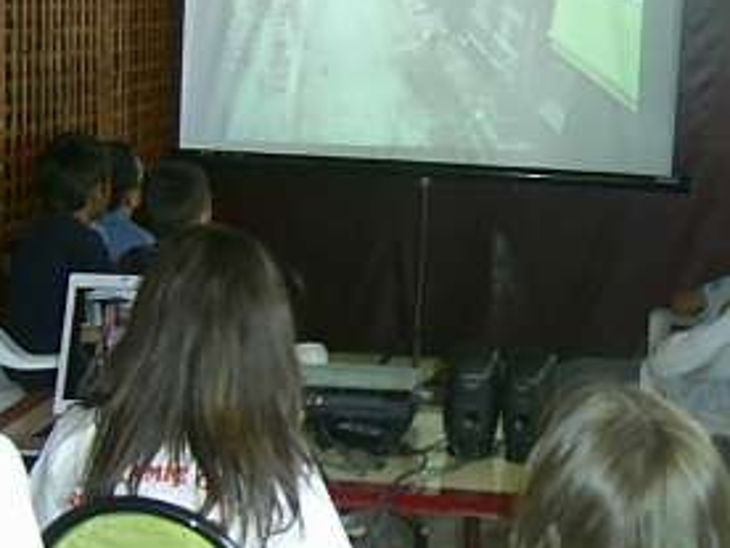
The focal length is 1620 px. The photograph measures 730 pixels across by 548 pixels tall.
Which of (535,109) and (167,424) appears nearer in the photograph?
(167,424)

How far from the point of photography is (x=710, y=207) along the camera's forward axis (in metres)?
6.92

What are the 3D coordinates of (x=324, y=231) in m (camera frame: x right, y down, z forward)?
(-0.18, -0.18, 7.04)

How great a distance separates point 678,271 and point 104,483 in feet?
16.9

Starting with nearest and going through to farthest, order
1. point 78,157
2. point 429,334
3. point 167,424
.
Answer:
point 167,424 < point 78,157 < point 429,334

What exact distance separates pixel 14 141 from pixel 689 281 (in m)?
3.13

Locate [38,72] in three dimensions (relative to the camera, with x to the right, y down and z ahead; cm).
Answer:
(-104, -64, 525)

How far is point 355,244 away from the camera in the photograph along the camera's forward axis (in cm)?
702

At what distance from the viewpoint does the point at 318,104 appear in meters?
6.49

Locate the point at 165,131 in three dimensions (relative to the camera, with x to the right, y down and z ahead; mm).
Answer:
(-833, -594, 6839)

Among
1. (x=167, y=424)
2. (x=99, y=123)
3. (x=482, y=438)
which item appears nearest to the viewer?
(x=167, y=424)

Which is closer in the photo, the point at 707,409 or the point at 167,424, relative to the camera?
the point at 167,424

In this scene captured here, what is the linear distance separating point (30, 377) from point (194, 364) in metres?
1.99

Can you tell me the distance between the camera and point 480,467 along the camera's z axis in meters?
2.99

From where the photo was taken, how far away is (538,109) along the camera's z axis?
642cm

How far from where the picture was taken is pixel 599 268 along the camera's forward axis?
22.8ft

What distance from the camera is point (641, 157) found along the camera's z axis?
6.39 metres

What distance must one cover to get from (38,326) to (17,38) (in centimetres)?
130

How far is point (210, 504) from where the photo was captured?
203 cm

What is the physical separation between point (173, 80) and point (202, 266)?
4911 mm

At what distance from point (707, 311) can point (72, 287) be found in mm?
2133

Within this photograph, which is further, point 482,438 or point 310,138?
point 310,138

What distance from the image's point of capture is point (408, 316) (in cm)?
700
